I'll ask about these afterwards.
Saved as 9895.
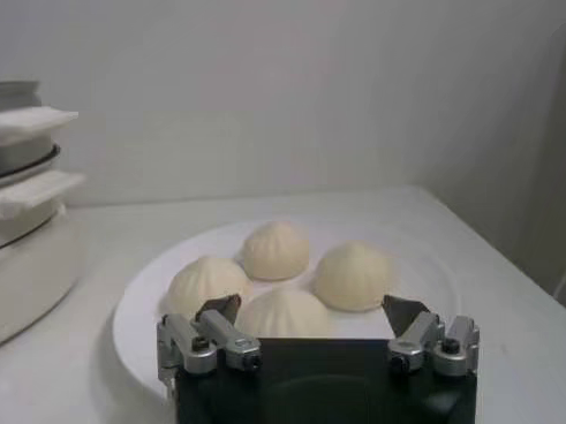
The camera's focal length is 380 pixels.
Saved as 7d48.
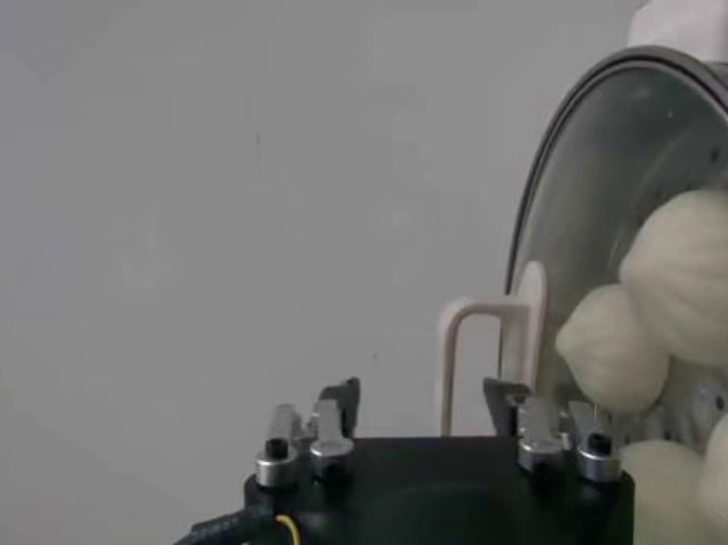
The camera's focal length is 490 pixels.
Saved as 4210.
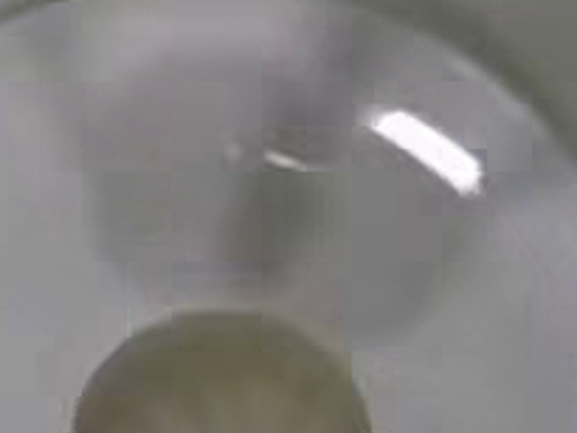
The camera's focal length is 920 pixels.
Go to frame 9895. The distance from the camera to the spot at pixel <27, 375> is 32.0cm.
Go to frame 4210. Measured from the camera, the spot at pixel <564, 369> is 33.1cm away.
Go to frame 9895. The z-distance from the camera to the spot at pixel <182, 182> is 67.6cm.
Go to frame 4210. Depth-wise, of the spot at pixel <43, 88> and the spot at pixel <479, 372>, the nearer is the spot at pixel <43, 88>.
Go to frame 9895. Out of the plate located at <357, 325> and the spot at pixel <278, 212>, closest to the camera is the plate located at <357, 325>.
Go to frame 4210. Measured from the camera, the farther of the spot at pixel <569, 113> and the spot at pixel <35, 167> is the spot at pixel <569, 113>.
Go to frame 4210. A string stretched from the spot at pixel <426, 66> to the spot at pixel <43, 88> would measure 12.1cm.
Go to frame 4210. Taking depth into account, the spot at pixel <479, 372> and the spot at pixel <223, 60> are 14.3cm apart.
